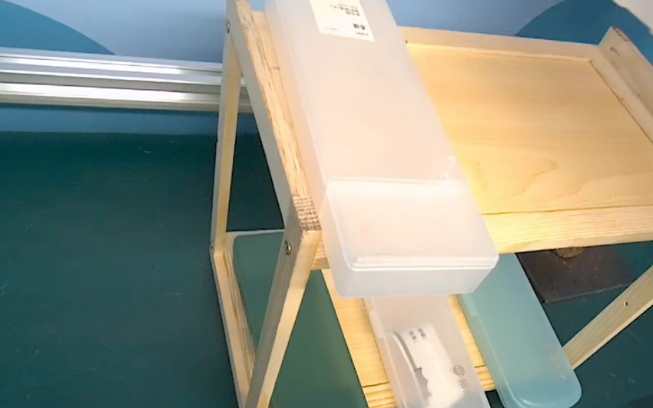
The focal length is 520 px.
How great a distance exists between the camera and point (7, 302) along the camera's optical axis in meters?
0.396

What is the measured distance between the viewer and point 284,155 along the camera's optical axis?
9.16 inches

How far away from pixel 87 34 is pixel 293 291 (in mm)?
387

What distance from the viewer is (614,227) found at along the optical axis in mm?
274

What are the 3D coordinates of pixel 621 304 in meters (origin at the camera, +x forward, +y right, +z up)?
(0.394, 0.235, -0.076)

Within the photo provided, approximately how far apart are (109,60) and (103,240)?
158 millimetres

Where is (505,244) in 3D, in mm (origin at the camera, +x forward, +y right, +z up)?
(249, 88, -20)

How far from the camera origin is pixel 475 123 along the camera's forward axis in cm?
30.3

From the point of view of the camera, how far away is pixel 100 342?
0.391 metres

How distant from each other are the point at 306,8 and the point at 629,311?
318 mm

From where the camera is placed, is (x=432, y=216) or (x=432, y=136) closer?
(x=432, y=216)

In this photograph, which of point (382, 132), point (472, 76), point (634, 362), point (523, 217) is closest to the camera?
point (382, 132)

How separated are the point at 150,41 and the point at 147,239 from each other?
191 millimetres

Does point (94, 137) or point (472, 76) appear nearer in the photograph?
point (472, 76)

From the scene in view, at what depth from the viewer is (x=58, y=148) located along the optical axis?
50.0 centimetres

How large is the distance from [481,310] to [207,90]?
1.068 ft

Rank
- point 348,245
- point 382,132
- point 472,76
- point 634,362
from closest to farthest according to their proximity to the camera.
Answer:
point 348,245
point 382,132
point 472,76
point 634,362

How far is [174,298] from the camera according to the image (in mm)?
428

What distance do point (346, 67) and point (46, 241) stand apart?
12.28 inches

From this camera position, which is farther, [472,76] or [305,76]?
[472,76]

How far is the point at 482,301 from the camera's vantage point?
1.463ft

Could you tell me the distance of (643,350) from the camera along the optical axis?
0.504m

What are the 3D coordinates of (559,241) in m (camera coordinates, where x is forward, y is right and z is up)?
(0.260, 0.120, -0.019)
